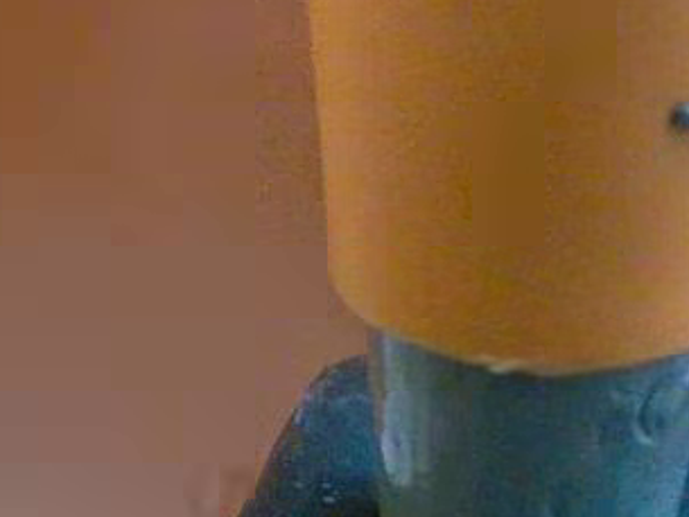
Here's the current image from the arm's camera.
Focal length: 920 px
[INFO] range offset the surface at <344, 486> behind the surface at <635, 50>: 2.1 centimeters
[INFO] the surface at <599, 123> depth: 4.9 centimeters
[INFO] the surface at <459, 260> observed depth: 5.5 centimeters
[INFO] the surface at <599, 123> / the surface at <459, 260> distance: 1.2 centimeters
[INFO] depth to the surface at <507, 472>: 5.5 centimeters
[INFO] the surface at <430, 272> z distance from camera: 5.7 centimeters
